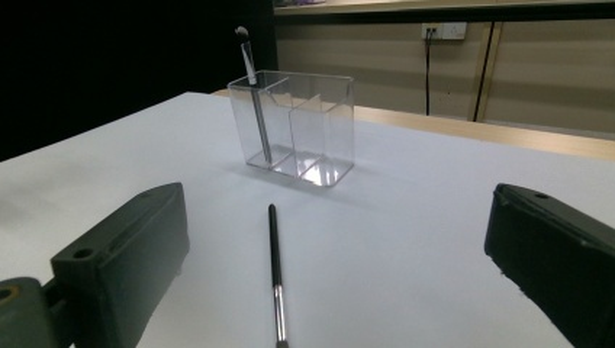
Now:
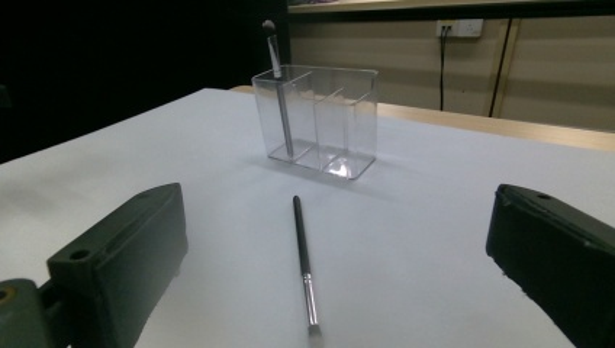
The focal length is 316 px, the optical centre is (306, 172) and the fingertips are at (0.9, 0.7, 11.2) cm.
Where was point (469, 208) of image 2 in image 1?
[447, 215]
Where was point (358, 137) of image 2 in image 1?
[335, 143]
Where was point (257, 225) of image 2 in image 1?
[231, 235]
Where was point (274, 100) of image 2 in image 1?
[250, 107]
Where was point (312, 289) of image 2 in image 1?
[282, 303]
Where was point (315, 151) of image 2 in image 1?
[292, 158]
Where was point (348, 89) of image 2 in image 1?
[325, 95]
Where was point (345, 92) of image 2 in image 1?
[322, 98]
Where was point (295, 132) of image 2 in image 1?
[272, 139]
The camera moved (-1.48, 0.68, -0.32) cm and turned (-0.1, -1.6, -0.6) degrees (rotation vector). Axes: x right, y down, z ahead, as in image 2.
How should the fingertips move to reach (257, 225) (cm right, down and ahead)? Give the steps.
Match in image 1: (231, 235)
Lens distortion: small
Without the rotation = (231, 235) rotated by (0.1, 1.6, 0.6) degrees = (240, 233)
Disparity in x = 240 - 257 = -17 px
Pixels from centre = 240 - 306 = -66 px
Depth = (focal length * move right - pixels from centre * move ahead) / disparity = (316 * (-1.48) - (-66) * (-0.32)) / (-17) = (-467.68 - 21.12) / (-17) = -488.8 / (-17) = 28.8 cm
Right of the camera = (x - centre x) * depth / focal length = (257 - 306) * 28.8 / 316 = -4.5 cm
Down from the camera = (y - centre y) * depth / focal length = (225 - 172) * 28.8 / 316 = 4.8 cm
Offset = (right, down, depth) - fingertips = (-4.5, 4.8, 28.8) - (0.9, 0.7, 11.2) = (-5.4, 4.1, 17.6) cm
Would closing now pinch that exact spot? no
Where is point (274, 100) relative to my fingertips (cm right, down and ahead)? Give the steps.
Match in image 1: (250, 107)
Lens distortion: small, but the point shifts too little to triangulate reliably
Depth by eye ~ 34.0 cm
Right of the camera = (x - centre x) * depth / focal length = (274 - 306) * 34.0 / 316 = -3.4 cm
Down from the camera = (y - centre y) * depth / focal length = (100 - 172) * 34.0 / 316 = -7.7 cm
Offset = (right, down, depth) - fingertips = (-3.4, -7.7, 34.0) - (0.9, 0.7, 11.2) = (-4.3, -8.4, 22.8) cm
Would closing now pinch that exact spot? no
